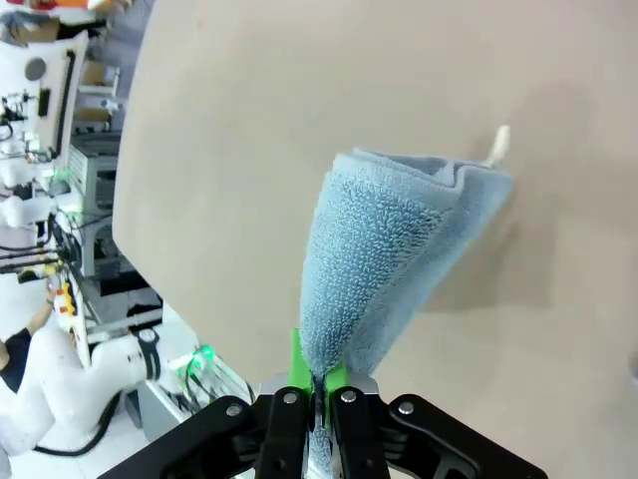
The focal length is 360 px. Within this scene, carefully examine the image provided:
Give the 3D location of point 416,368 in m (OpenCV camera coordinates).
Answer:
(0.092, 0.117, 0.327)

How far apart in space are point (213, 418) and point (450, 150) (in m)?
0.267

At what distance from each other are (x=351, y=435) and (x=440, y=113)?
0.270 meters

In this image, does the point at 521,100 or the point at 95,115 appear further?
the point at 95,115

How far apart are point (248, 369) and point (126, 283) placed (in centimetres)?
206.0

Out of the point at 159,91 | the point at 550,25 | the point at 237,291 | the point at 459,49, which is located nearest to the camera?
the point at 550,25

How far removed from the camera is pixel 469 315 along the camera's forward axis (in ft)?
0.950

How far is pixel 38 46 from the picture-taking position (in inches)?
101.89

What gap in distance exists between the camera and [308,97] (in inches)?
14.55

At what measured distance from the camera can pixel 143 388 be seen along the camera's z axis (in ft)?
3.126

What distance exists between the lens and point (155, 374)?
72.9cm

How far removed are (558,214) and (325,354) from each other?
0.707ft

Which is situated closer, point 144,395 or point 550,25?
point 550,25

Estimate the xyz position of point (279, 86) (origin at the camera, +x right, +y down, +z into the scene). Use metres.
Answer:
(-0.048, -0.188, 0.394)

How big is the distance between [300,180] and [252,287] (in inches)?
6.28

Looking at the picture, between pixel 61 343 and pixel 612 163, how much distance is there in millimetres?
891

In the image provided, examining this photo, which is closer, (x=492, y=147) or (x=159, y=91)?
(x=492, y=147)

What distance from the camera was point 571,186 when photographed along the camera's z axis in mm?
223

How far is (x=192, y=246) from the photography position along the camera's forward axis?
54.6 cm

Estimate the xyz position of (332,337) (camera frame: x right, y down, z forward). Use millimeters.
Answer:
(4, 33, 130)

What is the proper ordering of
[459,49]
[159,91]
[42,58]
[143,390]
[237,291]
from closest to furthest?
[459,49] < [237,291] < [159,91] < [143,390] < [42,58]

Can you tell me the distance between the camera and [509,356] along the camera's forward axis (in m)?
0.268

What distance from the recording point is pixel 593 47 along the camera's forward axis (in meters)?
0.188
